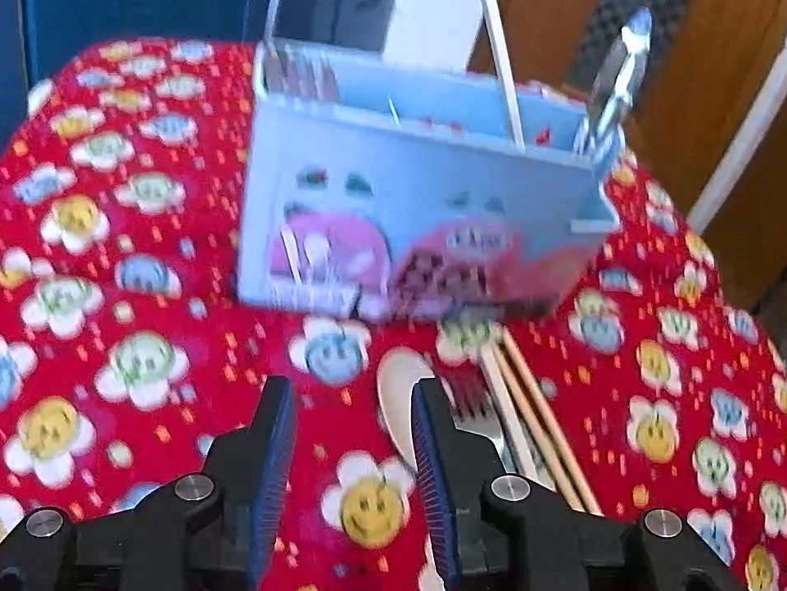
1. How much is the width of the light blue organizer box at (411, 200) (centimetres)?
I'd estimate 12.4 cm.
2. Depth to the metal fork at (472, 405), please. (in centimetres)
That's 21.8 cm.
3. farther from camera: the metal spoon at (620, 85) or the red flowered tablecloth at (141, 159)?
I'd go with the red flowered tablecloth.
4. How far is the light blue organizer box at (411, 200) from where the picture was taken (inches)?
Around 8.0 in.
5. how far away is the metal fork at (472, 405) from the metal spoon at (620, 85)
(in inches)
I'd say 7.3 in.
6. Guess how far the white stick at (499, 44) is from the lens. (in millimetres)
Its depth is about 230 mm.
